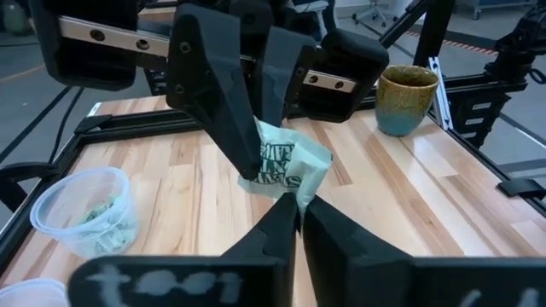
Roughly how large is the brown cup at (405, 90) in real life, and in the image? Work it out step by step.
Real span ≈ 13.5 cm
Endpoints: (391, 134), (414, 66)
Span in pixels = √((414 − 391)² + (134 − 66)²) = 72 px
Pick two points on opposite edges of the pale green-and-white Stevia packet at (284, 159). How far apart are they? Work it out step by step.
Real span ≈ 2.9 cm
Endpoints: (267, 195), (297, 132)
Span in pixels = √((297 − 267)² + (195 − 132)²) = 70 px
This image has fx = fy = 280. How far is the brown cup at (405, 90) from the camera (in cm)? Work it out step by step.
Depth = focal length × real span / span in pixels = 280 × 13.5 / 72 = 52.5 cm
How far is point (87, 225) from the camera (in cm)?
29.9
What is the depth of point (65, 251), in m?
0.369
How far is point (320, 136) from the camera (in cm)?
55.1
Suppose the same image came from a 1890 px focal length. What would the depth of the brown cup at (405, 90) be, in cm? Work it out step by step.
Depth = focal length × real span / span in pixels = 1890 × 13.5 / 72 = 354.4 cm
